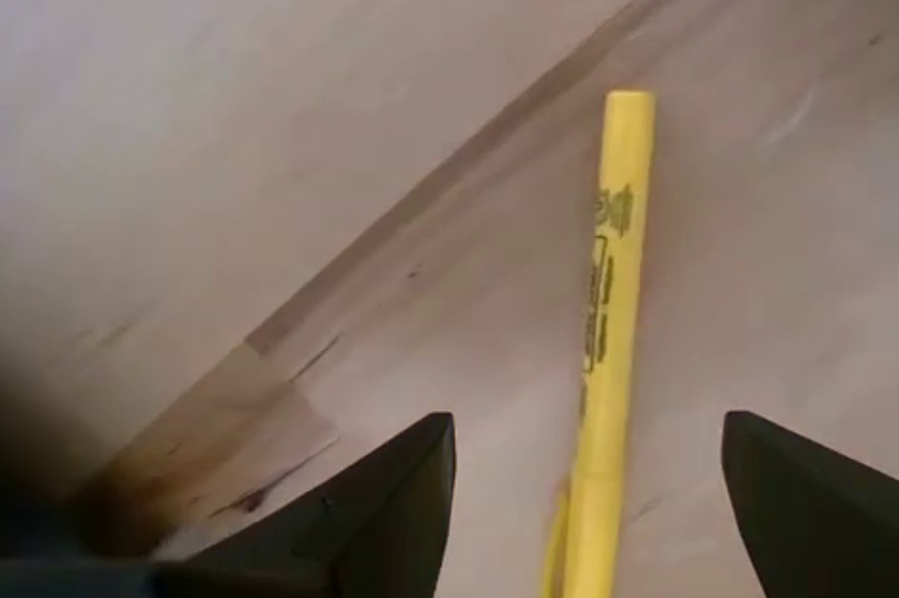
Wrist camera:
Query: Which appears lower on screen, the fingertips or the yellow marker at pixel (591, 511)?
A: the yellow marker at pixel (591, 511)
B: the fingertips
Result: A
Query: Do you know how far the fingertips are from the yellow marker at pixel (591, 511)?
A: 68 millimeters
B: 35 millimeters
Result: B
